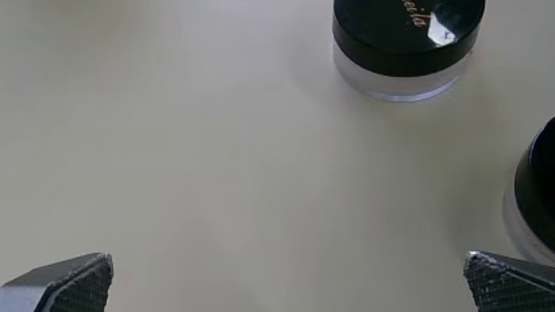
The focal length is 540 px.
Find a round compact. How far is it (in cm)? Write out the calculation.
Location: (411, 3)
Opposite edges: (334, 12), (475, 36)
Size in the image = √((475 − 334)² + (36 − 12)²) = 143 px
Actual size ≈ 4.9 cm
Depth = focal length × actual size / size in the image = 540 × 4.9 / 143 = 18.5 cm
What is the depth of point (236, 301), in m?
0.17
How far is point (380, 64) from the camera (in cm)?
18.7
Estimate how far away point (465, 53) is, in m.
0.19
